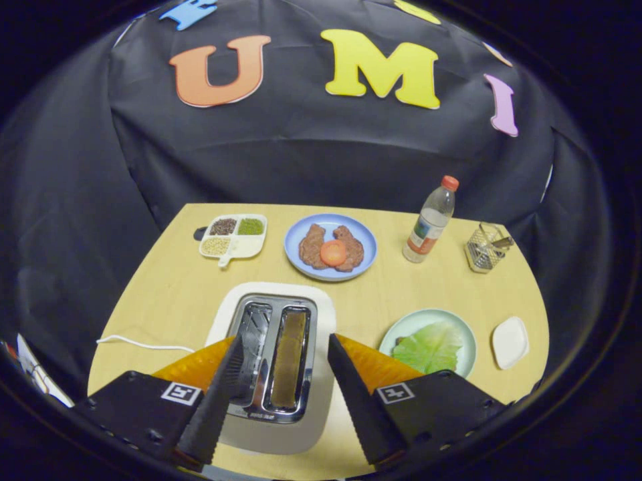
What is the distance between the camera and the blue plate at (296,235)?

Around 49.7 centimeters.

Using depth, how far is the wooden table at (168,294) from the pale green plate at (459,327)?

Around 58.0 centimeters.

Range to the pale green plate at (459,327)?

Around 31.1 centimeters.

